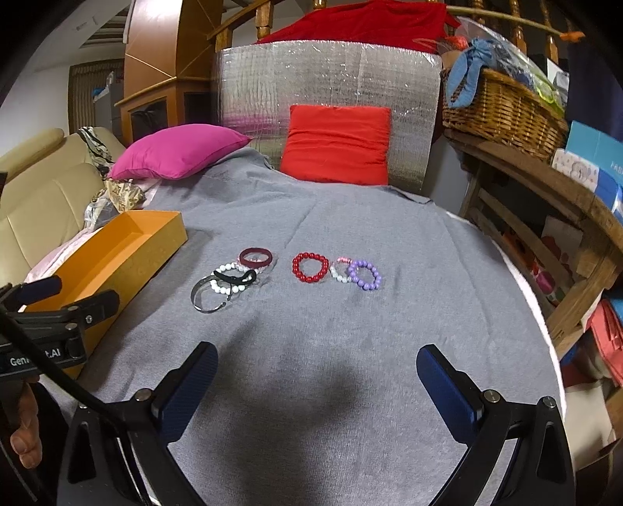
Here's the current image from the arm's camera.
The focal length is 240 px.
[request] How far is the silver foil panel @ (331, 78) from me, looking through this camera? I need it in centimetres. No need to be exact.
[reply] It's about 74 cm away.
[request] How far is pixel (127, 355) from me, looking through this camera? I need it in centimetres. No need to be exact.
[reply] It's about 22 cm away.
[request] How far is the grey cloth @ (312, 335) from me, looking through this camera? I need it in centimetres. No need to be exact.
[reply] It's about 27 cm away.
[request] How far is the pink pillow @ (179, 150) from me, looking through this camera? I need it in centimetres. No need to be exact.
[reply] It's about 51 cm away.
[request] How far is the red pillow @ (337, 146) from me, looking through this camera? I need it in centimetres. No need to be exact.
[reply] It's about 78 cm away.
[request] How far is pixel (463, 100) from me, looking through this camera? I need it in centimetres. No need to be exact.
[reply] It's about 40 cm away.
